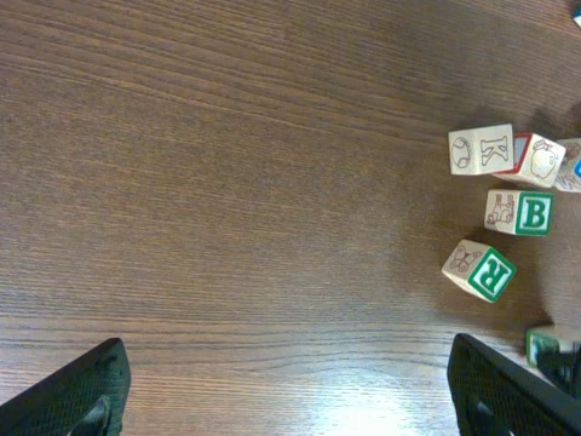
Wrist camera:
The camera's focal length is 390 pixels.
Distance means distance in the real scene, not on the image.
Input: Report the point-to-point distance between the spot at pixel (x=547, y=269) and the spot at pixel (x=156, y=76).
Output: ~32.9 centimeters
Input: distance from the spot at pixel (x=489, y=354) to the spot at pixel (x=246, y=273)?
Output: ~19.8 centimeters
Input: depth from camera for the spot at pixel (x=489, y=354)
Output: ~7.9 centimeters
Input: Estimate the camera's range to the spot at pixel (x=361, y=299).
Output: ~28.5 centimeters
